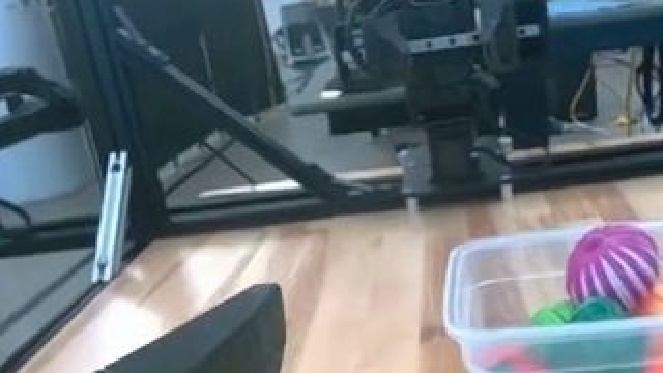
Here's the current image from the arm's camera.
Prompt: How far do I shift left or right to line up with the spiky purple ball at (612, 268)? A rough figure will do.
Response: right: 3 inches

Prompt: How deep is the spiky purple ball at (612, 268) relative to the fingertips, in the gripper's pointing direction? A rough figure will do.
Response: 9 inches

